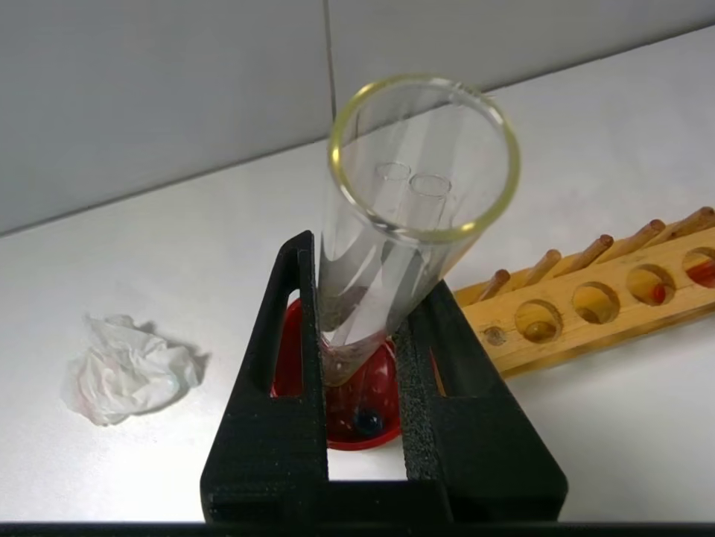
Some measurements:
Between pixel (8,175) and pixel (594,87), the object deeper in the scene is pixel (594,87).
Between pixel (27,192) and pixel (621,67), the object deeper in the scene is pixel (621,67).
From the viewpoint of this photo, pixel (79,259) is 36 centimeters away.
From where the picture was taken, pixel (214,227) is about 37 centimeters away.
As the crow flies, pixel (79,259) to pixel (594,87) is 44 centimeters.
